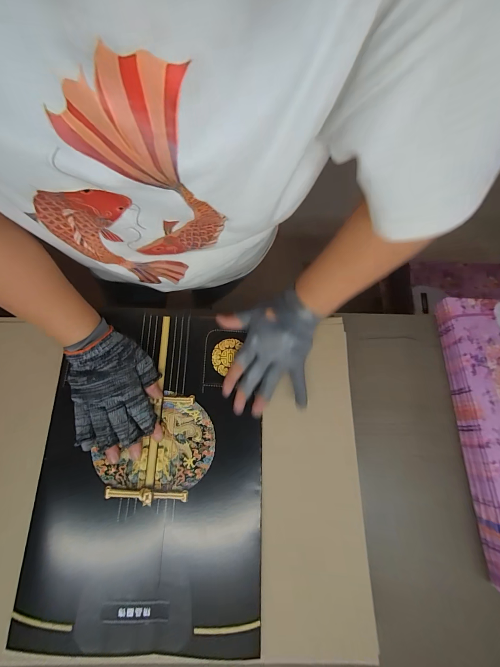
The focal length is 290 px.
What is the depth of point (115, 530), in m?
0.372
